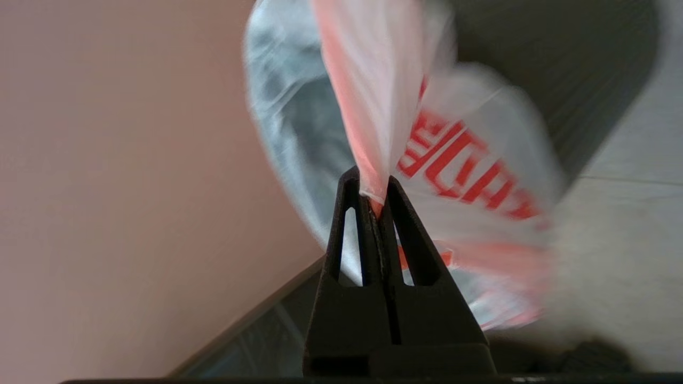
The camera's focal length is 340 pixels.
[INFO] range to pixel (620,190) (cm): 36
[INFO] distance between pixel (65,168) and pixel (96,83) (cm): 14
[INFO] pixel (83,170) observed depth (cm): 52
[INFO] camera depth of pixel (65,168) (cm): 51
